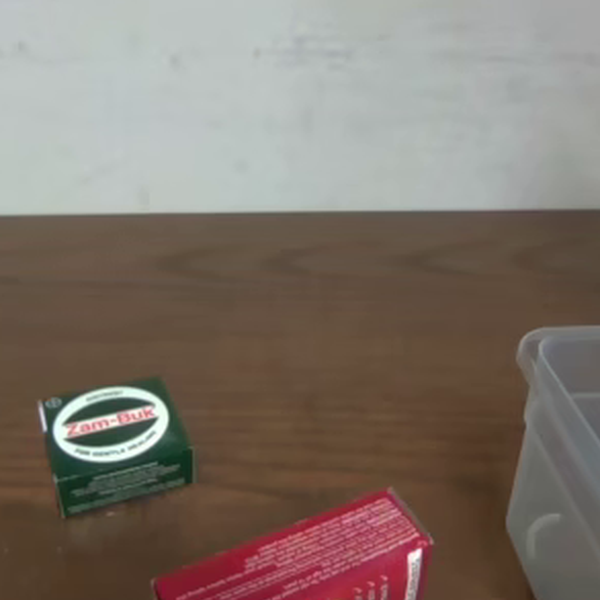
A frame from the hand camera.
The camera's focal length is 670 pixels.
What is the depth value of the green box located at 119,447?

Around 31.3 cm.

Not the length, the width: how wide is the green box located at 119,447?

Around 6.2 cm.

